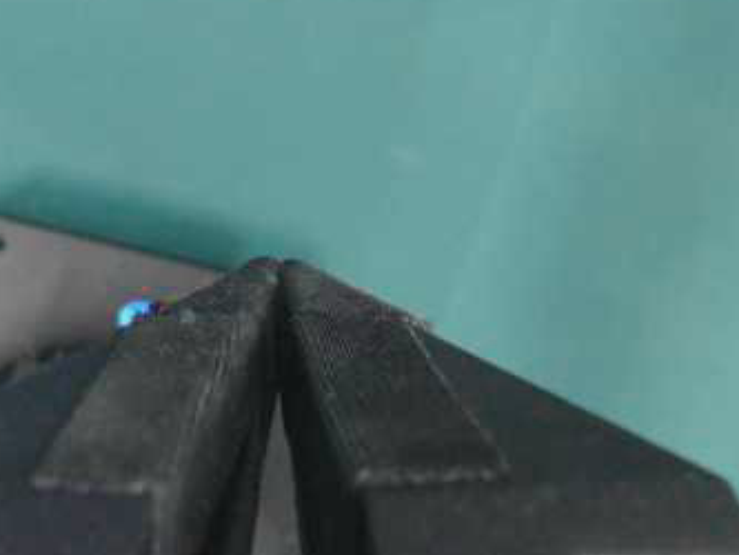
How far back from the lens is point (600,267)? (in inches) I'd say 19 in.
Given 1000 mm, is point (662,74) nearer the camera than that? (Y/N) Y
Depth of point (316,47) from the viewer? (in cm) Around 45 cm.
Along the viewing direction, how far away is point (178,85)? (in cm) About 45 cm.
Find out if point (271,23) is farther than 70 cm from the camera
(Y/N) N
